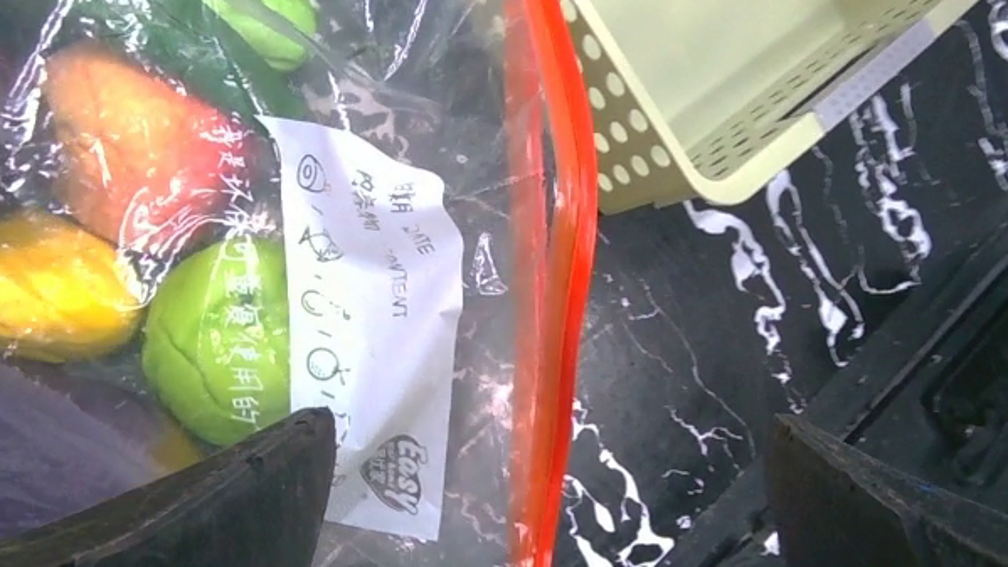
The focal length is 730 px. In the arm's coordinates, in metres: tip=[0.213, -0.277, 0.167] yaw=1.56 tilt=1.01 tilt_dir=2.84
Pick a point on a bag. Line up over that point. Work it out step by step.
Bag: pixel (226, 217)
Where the gripper would land: (452, 418)
Gap right in the picture ≈ -0.062 m
Gap up in the picture ≈ 0.056 m
Picture right, in the arm's axes = (cos(yaw), sin(yaw)) = (cos(1.56), sin(1.56)) = (0.011, 1.000)
Picture up, in the arm's axes = (-sin(yaw), cos(yaw)) = (-1.000, 0.011)
Move = gap right × picture right + gap up × picture up = -0.062 × (0.011, 1.000) + 0.056 × (-1.000, 0.011) = (-0.057, -0.061) m
Goal = tip + move = (0.213, -0.277) + (-0.057, -0.061) = (0.156, -0.338) m
Length of the move = √((-0.057)² + (-0.061)²) = 0.083 m
Lined up before the move (within 0.02 m)? 0.083 ≥ 0.02, so no
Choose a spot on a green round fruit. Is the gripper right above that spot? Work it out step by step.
Green round fruit: pixel (216, 327)
Where the gripper would land: (452, 418)
Gap right in the picture ≈ -0.063 m
Gap up in the picture ≈ 0.025 m
Picture right, in the arm's axes = (cos(yaw), sin(yaw)) = (cos(1.56), sin(1.56)) = (0.011, 1.000)
Picture up, in the arm's axes = (-sin(yaw), cos(yaw)) = (-1.000, 0.011)
Move = gap right × picture right + gap up × picture up = -0.063 × (0.011, 1.000) + 0.025 × (-1.000, 0.011) = (-0.026, -0.063) m
Goal = tip + move = (0.213, -0.277) + (-0.026, -0.063) = (0.187, -0.340) m
Length of the move = √((-0.026)² + (-0.063)²) = 0.068 m
Lined up (within 0.02 m)? 0.068 ≥ 0.02, so no
